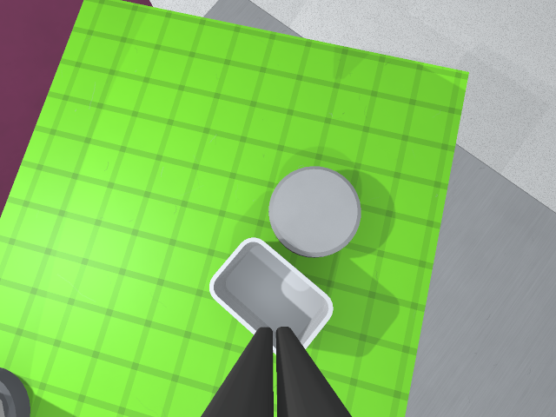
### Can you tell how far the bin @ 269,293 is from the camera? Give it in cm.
Depth: 33.1 cm.

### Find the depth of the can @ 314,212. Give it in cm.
Its depth is about 30.9 cm.

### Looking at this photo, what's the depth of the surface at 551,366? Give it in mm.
Approximately 313 mm.

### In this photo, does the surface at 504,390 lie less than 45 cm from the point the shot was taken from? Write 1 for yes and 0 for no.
1

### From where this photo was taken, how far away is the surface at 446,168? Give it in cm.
The depth is 34.6 cm.

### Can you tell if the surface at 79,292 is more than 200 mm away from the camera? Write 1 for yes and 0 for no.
1

